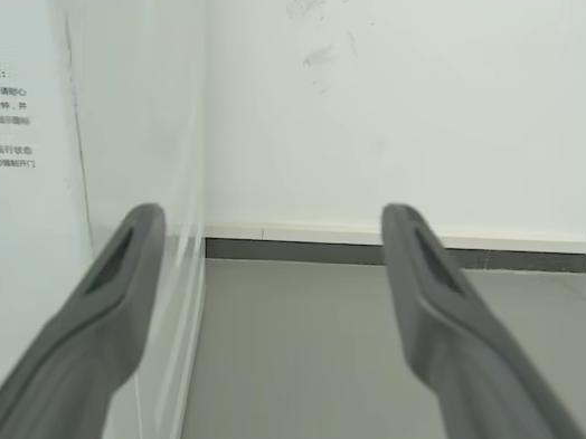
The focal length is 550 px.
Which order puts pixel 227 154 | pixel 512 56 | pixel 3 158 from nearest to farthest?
1. pixel 3 158
2. pixel 512 56
3. pixel 227 154

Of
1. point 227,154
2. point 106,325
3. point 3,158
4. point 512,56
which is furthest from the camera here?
point 227,154

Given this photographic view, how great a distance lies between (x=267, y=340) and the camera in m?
0.83

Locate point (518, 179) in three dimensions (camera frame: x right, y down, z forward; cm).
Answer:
(36.5, -6.7, 91.6)

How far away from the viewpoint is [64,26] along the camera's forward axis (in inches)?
8.25

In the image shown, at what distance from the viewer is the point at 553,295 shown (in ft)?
3.15

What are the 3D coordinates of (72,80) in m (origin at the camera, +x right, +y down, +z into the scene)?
(-0.092, -0.058, 0.223)

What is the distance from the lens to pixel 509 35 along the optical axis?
800 mm

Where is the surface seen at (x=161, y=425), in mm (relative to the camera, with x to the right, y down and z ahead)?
(-120, 186, 506)

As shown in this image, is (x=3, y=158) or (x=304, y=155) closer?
(x=3, y=158)

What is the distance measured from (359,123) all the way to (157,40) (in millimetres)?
519

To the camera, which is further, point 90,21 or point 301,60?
point 301,60

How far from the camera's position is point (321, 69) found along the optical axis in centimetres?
82.9

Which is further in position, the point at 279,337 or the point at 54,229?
the point at 279,337

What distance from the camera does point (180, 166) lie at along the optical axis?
1.812 feet

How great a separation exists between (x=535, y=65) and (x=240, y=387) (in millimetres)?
626

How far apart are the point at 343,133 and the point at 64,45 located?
0.69 meters

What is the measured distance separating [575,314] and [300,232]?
0.46 m

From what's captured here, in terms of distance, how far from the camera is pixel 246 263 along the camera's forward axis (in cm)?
98.7

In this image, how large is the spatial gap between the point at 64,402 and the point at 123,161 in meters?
0.26

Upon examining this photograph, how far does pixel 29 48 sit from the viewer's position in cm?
20.9

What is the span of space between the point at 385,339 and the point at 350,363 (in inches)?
2.96

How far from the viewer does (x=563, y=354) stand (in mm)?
842
